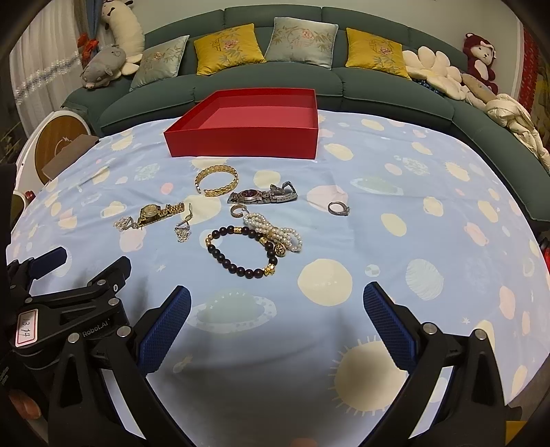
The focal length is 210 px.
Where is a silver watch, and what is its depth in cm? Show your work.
Location: (262, 196)
Endpoints: (229, 203), (295, 190)
Apparent span = sqrt((295 - 229)^2 + (203 - 190)^2) = 67 px
True span ≈ 7.9 cm
Depth = focal length * true span / apparent span = 210 * 7.9 / 67 = 24.8 cm
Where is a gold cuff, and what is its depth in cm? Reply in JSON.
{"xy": [216, 181], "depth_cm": 26.6}
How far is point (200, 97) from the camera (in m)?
0.841
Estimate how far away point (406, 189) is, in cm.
24.9
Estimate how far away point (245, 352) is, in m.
0.137
